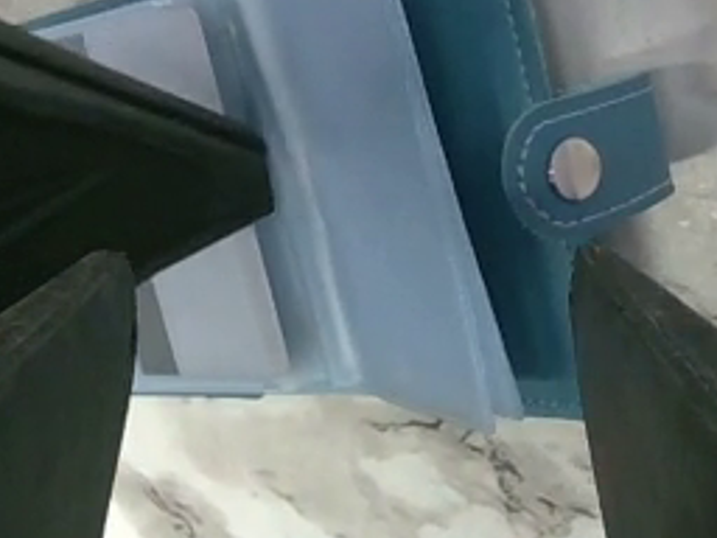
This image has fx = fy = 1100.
Between the surface at [74, 508] and the surface at [357, 511], the one closer to the camera is the surface at [74, 508].
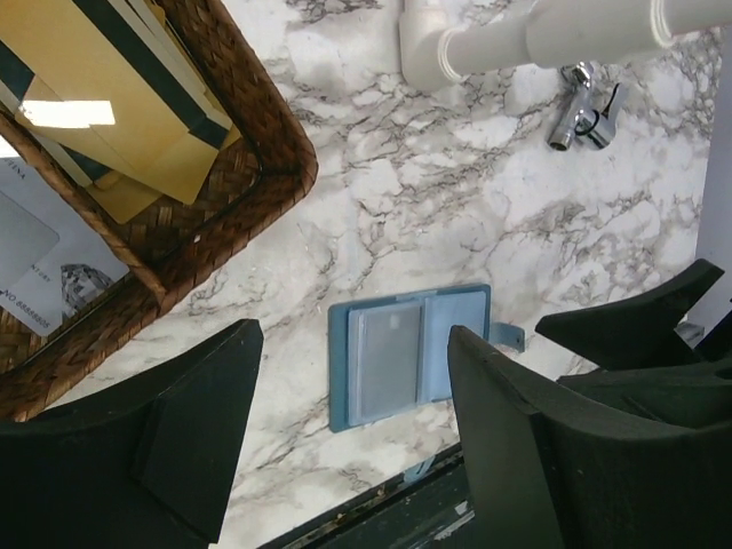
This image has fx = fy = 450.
Between the surface at [530, 32] and the surface at [498, 232], the one closer to the camera is the surface at [530, 32].
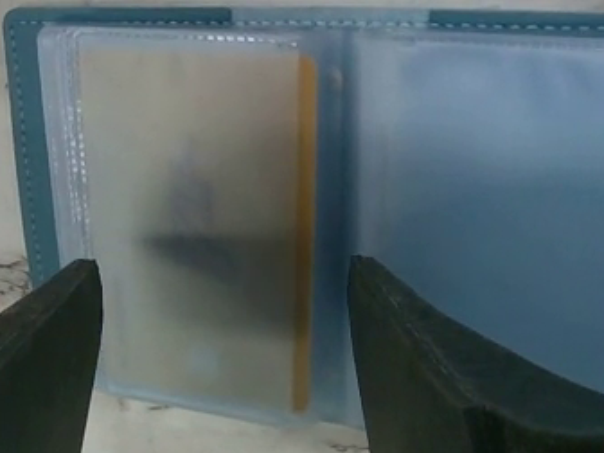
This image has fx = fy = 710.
Between the surface at [9, 141] and the surface at [79, 306], the one closer to the camera is the surface at [79, 306].
